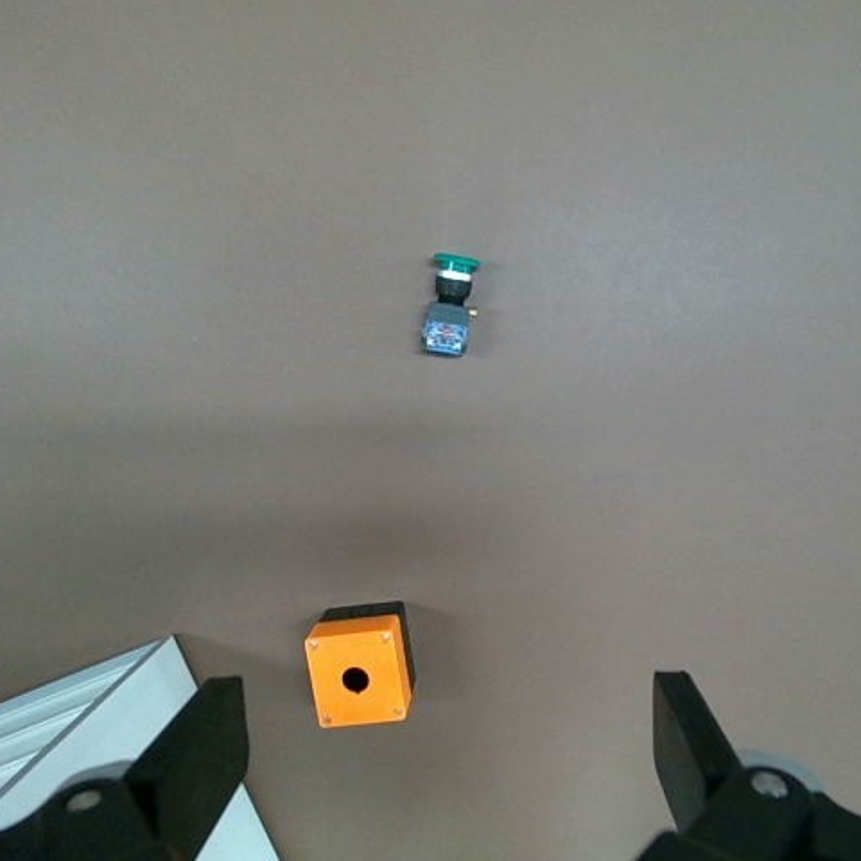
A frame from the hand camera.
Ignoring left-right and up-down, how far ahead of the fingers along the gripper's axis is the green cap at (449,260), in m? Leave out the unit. 0.41
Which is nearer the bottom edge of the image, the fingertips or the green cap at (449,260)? the fingertips
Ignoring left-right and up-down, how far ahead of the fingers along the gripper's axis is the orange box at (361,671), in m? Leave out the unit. 0.39
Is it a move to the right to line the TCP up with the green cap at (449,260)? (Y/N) N
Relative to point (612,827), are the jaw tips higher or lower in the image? higher
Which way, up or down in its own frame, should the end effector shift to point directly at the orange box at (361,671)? down
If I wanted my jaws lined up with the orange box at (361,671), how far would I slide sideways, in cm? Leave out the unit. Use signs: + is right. -10
